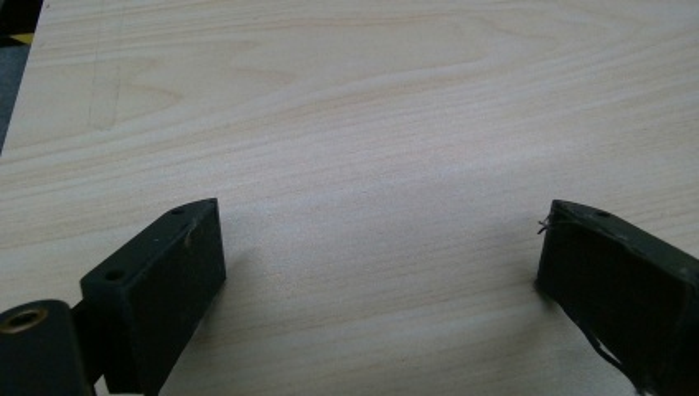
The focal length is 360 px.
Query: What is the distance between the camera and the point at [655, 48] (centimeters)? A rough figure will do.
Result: approximately 14 centimeters
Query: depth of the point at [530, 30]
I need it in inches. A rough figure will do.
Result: approximately 6 inches
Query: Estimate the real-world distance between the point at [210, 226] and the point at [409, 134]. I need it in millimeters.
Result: approximately 74 millimeters
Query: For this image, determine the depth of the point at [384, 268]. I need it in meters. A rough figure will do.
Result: approximately 0.11 meters
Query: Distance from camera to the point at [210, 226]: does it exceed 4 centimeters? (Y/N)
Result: Y
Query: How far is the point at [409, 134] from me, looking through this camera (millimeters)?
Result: approximately 125 millimeters
